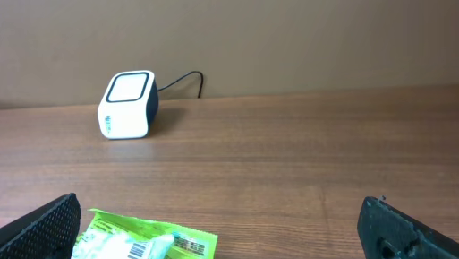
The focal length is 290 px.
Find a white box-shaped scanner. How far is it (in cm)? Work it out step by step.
Pixel: (129, 102)
Edges: (99, 104), (157, 104)
Apparent size = 157 - 99 = 58 px
Actual size ≈ 10.4 cm
Distance from the camera = focal length × actual size / apparent size = 290 × 10.4 / 58 = 52.0 cm
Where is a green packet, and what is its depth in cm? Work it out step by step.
Pixel: (191, 252)
Edges: (87, 229), (214, 251)
Apparent size = √((214 - 87)² + (251 - 229)²) = 129 px
Actual size ≈ 11.8 cm
Distance from the camera = focal length × actual size / apparent size = 290 × 11.8 / 129 = 26.5 cm
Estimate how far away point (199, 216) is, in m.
0.34
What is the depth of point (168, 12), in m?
0.57
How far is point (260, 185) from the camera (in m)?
0.37
